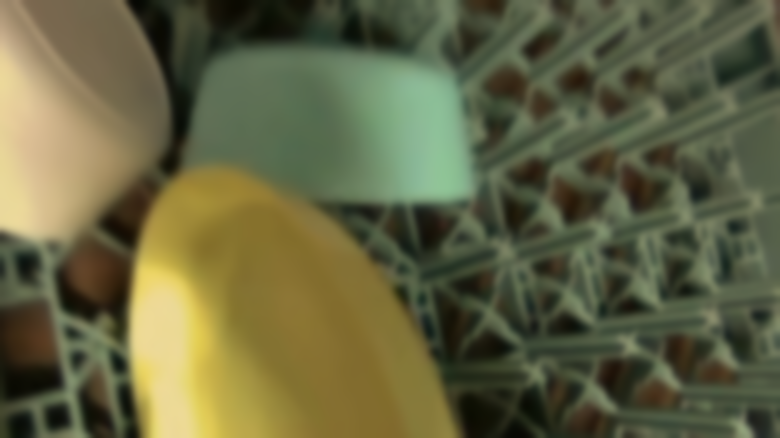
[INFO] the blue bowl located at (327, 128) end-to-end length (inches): 4.0
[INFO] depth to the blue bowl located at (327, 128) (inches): 7.8
